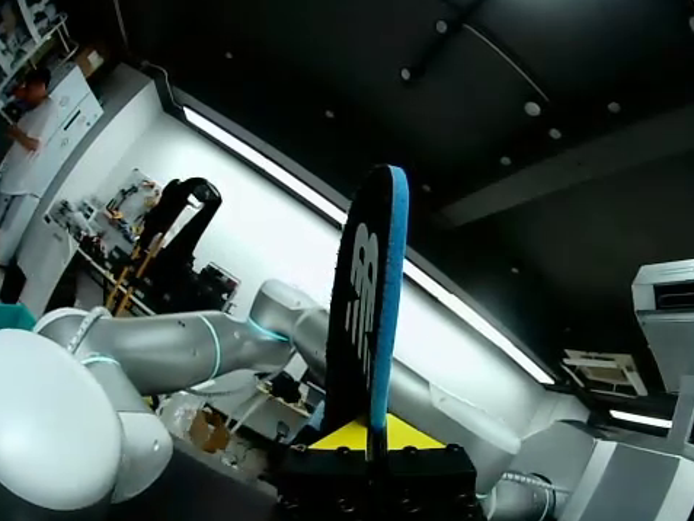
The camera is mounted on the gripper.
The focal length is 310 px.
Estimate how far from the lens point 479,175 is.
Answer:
That's 243.8 centimeters.
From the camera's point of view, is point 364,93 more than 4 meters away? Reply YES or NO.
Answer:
NO
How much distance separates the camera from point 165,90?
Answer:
Roughly 280.4 centimeters.
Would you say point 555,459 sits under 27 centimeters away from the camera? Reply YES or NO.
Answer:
NO
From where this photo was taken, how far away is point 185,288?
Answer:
Close to 246.2 centimeters.
